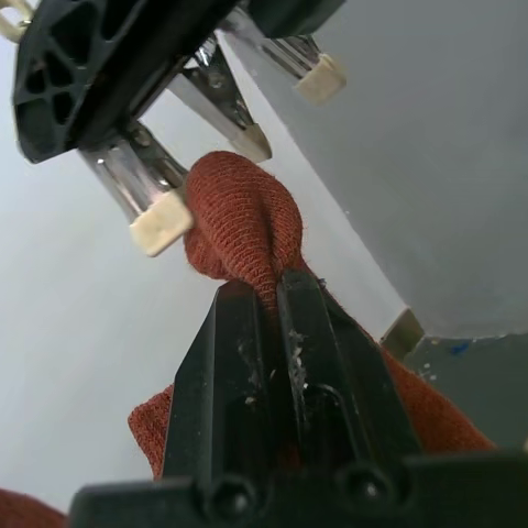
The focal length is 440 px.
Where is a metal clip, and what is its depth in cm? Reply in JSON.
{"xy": [131, 164], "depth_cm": 11.8}
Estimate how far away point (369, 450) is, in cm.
6.1
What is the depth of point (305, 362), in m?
0.069
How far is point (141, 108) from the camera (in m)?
0.111
